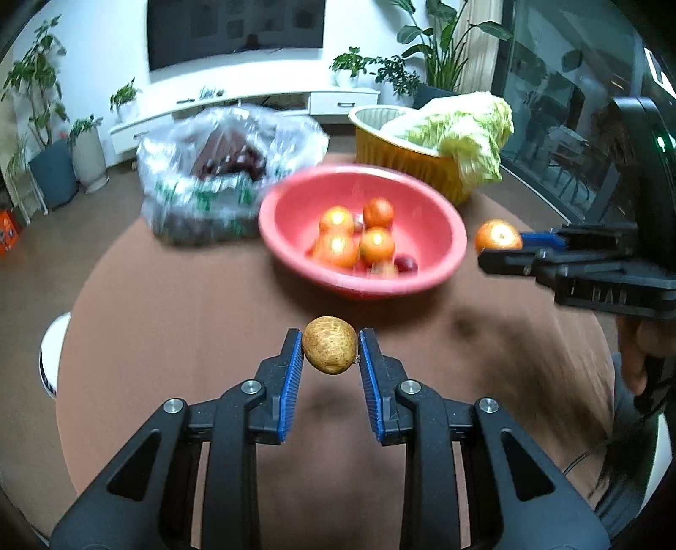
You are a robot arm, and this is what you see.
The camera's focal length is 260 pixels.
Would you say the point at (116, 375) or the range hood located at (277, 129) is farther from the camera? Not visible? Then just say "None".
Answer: None
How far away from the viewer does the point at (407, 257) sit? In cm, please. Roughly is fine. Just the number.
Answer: 25
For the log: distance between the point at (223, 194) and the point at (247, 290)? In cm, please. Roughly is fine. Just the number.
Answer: 9
